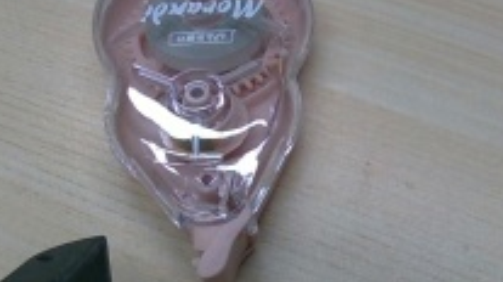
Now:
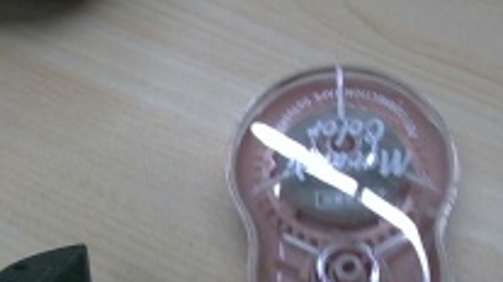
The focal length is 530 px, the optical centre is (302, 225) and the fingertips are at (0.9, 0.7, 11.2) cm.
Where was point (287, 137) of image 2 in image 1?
out of view
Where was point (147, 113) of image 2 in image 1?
out of view
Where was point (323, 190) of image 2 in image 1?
[177, 32]
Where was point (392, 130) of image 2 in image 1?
out of view
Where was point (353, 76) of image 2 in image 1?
out of view
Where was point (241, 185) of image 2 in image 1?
[103, 37]
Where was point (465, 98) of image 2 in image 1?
out of view
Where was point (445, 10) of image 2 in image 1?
out of view
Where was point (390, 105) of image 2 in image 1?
out of view
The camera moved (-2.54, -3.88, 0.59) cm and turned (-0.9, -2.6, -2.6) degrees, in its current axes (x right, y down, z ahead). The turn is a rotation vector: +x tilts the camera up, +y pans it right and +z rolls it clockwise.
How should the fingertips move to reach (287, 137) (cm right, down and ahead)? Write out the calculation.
Same point in image 1: out of view, so can't triangulate
Estimated depth ≈ 12.0 cm
Right of the camera = (x − centre x) × depth / focal length = (287 − 302) × 12.0 / 530 = -0.3 cm
Down from the camera = (y − centre y) × depth / focal length = (137 − 225) × 12.0 / 530 = -2.0 cm
From the fingertips = (right, down, depth) − fingertips = (-0.3, -2.0, 12.0) − (0.9, 0.7, 11.2) = (-1.2, -2.7, 0.8) cm
If I closed now, would that point be between the fingertips? no
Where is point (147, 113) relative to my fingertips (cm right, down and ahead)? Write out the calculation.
Same point in image 1: out of view, so can't triangulate
Estimated depth ≈ 14.4 cm
Right of the camera = (x − centre x) × depth / focal length = (147 − 302) × 14.4 / 530 = -4.2 cm
Down from the camera = (y − centre y) × depth / focal length = (113 − 225) × 14.4 / 530 = -3.0 cm
From the fingertips = (right, down, depth) − fingertips = (-4.2, -3.0, 14.4) − (0.9, 0.7, 11.2) = (-5.1, -3.7, 3.2) cm
If I closed now, would that point be between the fingertips? no
